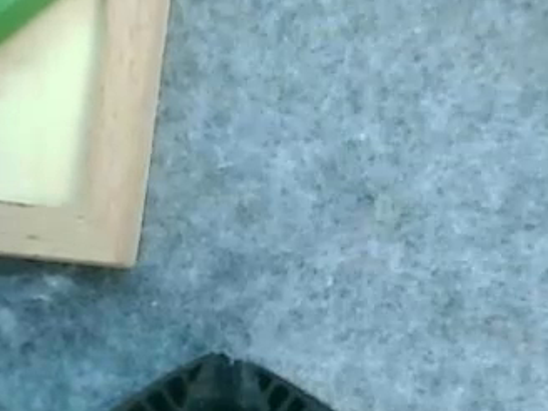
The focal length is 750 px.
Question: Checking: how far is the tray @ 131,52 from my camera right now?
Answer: 13.7 centimeters

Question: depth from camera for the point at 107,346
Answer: 13.7 centimeters

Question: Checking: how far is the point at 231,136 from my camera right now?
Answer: 14.3 centimeters

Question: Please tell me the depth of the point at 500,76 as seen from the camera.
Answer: 14.2 centimeters

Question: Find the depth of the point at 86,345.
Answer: 13.7 centimeters

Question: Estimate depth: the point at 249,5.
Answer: 14.7 centimeters

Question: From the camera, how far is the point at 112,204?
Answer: 13.3 centimeters

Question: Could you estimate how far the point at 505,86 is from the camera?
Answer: 14.2 centimeters

